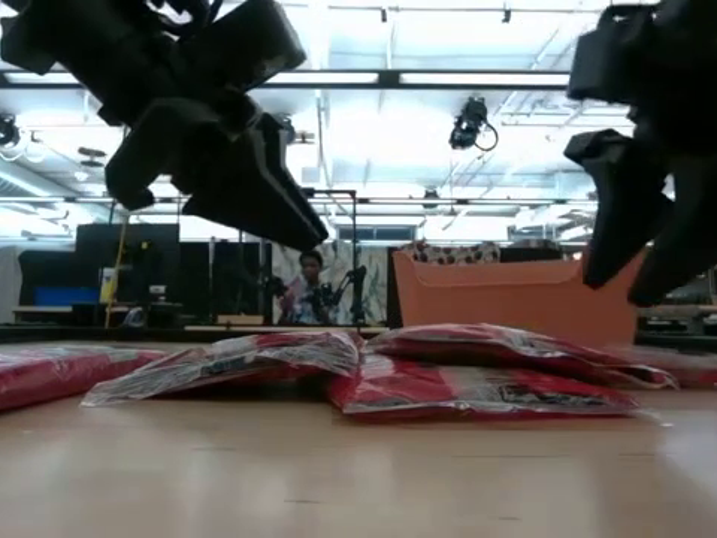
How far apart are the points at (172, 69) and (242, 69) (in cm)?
4.1
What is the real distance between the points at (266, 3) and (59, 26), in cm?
11.6
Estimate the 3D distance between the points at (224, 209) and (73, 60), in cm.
11.9
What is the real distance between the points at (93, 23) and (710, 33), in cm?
30.0
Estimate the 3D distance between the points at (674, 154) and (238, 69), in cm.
25.5
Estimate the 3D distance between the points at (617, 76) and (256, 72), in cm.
18.8
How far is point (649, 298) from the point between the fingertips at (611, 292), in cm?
2.6
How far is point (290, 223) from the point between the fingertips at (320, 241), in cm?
3.0
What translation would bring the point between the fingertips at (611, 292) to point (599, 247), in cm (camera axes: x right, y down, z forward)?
0.2, -2.6, 1.6
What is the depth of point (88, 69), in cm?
27.3
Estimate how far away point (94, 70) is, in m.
0.272
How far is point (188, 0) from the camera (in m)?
0.292
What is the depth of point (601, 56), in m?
0.241
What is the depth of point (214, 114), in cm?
20.9
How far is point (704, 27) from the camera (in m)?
0.209
